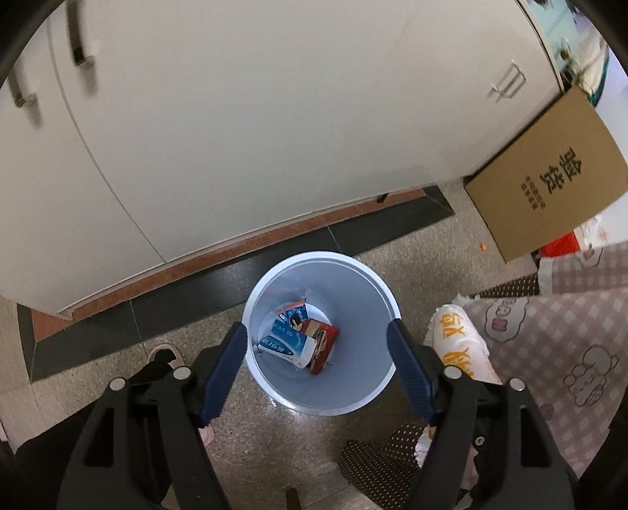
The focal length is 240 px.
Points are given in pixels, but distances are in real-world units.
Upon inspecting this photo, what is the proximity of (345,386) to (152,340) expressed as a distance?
1.511ft

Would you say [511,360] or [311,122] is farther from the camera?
[311,122]

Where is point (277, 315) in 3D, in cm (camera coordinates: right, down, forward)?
(-8.5, 11.8, 52.3)

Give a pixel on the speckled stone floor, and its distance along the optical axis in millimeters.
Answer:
[275, 451], 447 millimeters

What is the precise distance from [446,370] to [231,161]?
1.121 ft

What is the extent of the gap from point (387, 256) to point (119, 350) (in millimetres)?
808

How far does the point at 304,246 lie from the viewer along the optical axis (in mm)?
661

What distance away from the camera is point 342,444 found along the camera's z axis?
1.610ft

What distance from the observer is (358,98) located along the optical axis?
0.29 meters

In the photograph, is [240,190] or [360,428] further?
[360,428]

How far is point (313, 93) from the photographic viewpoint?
25.1cm

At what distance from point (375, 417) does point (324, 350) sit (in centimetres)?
25.4

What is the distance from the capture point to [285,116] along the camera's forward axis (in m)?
0.27

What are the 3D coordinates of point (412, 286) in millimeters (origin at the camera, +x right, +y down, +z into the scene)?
(299, 76, 704)

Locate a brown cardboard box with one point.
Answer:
(550,177)

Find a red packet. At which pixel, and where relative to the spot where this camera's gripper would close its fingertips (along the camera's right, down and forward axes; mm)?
(323, 345), offset (17, 154, 394)

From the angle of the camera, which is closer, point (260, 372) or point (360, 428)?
point (260, 372)

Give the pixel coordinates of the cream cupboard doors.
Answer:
[243,118]

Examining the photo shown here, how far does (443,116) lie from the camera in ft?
1.32

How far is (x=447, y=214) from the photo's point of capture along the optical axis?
0.88 m

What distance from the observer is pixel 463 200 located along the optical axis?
95.3cm
